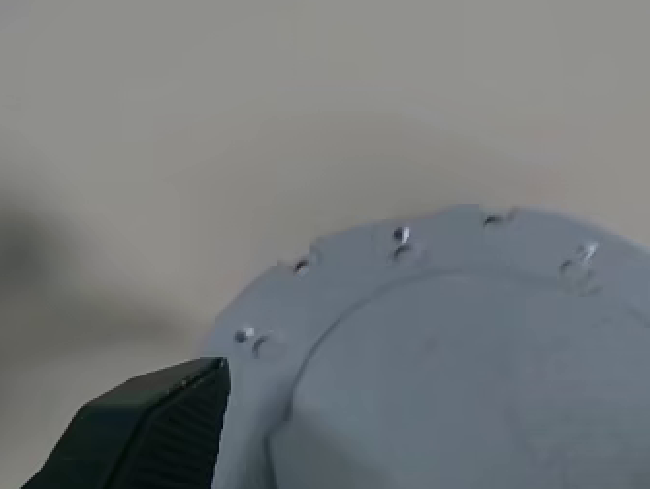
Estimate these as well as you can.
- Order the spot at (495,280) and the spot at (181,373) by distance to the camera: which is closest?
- Pretty sure it's the spot at (181,373).
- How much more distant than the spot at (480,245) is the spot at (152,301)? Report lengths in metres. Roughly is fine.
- Approximately 0.07 meters.
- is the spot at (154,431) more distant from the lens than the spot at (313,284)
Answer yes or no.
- No
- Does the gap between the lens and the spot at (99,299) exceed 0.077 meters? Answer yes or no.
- Yes
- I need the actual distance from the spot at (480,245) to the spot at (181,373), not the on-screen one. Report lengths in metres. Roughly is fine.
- Best guess: 0.05 meters.
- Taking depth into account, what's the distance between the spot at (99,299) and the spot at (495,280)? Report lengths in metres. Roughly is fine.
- Looks like 0.11 meters.
